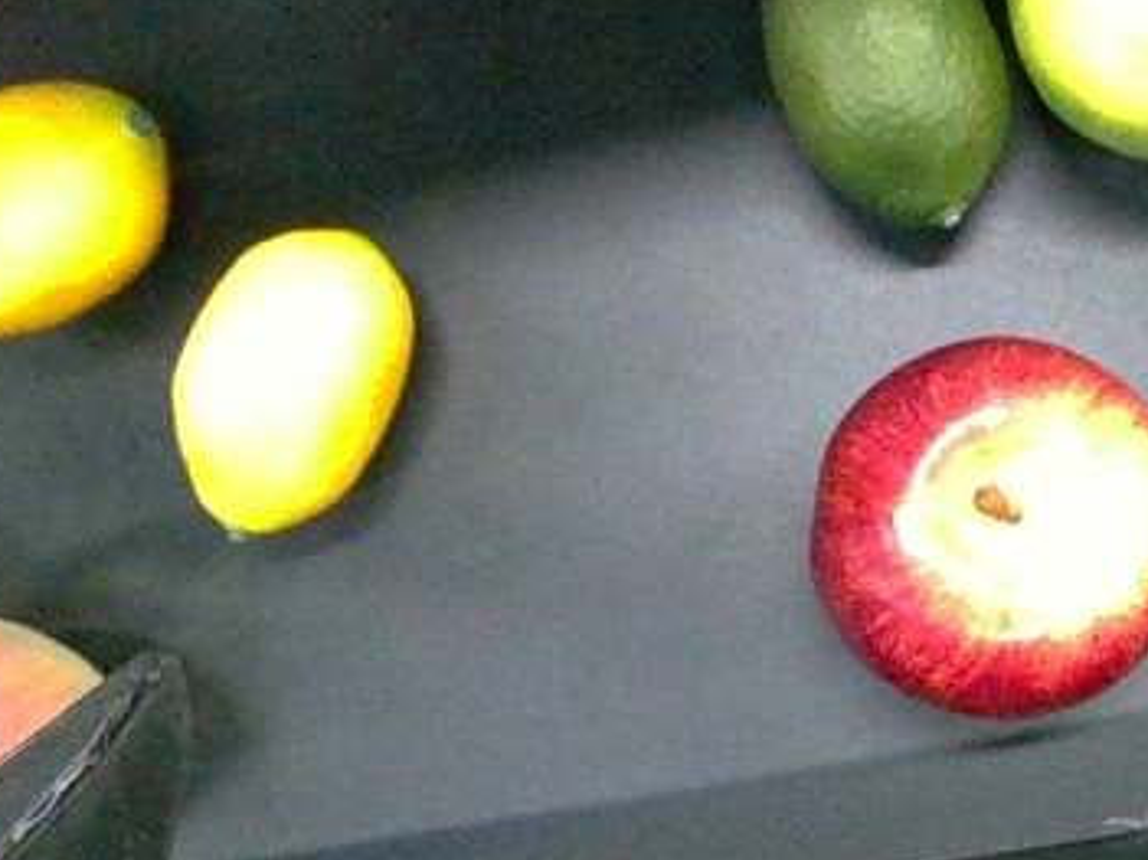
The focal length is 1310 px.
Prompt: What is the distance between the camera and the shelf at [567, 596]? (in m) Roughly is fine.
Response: 0.35 m.

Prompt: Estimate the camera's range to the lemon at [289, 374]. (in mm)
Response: Approximately 327 mm.

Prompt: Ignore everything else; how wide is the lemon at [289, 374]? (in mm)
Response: The lemon at [289, 374]: about 57 mm.

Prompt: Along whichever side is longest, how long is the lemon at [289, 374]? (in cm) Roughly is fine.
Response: That's around 8 cm.

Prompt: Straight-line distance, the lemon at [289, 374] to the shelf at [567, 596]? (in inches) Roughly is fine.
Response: roughly 4 in

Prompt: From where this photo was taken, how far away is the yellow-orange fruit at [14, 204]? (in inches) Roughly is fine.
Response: Depth: 14 in.

